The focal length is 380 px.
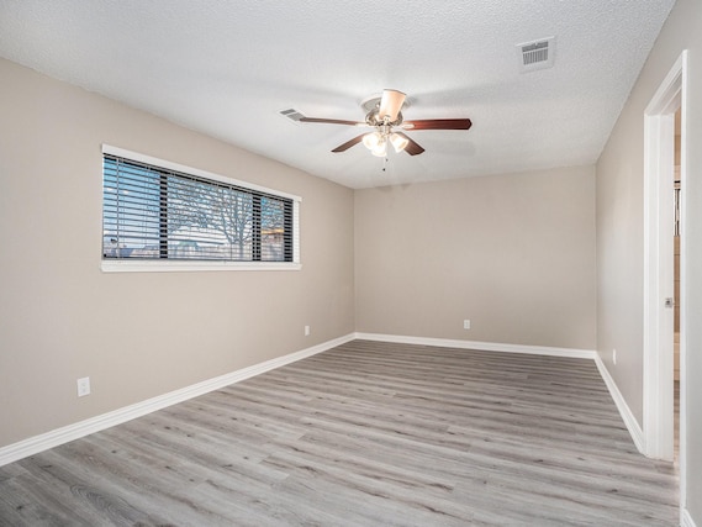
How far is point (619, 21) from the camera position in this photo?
193 cm

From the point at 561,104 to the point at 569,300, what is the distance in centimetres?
275

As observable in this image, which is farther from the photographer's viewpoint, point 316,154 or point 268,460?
point 316,154

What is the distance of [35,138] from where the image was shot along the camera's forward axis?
2556 millimetres

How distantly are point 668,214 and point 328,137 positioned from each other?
9.02 feet

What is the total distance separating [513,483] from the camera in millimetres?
2019

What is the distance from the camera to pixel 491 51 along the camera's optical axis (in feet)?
7.30

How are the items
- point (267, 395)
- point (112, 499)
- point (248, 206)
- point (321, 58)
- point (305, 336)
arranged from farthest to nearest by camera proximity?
1. point (305, 336)
2. point (248, 206)
3. point (267, 395)
4. point (321, 58)
5. point (112, 499)

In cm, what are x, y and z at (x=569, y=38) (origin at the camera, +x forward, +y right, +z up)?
(210, 122, 125)

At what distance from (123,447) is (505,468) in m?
2.39

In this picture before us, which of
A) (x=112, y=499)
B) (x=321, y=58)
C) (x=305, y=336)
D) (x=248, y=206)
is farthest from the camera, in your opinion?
(x=305, y=336)

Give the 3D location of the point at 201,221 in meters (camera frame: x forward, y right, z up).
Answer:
(3.72, -1.42, 0.40)

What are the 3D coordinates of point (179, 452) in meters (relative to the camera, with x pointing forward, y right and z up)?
(2.46, -1.08, -1.19)

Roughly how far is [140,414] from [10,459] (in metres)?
0.80

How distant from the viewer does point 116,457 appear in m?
2.42

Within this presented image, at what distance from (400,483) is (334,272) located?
3.83 m

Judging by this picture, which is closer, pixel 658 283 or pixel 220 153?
pixel 658 283

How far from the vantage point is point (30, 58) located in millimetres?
2426

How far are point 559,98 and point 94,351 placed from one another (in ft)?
12.8

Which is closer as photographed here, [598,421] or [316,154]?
[598,421]

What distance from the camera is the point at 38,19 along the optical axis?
2.05m

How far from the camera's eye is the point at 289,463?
2.30 meters

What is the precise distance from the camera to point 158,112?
3.20 metres
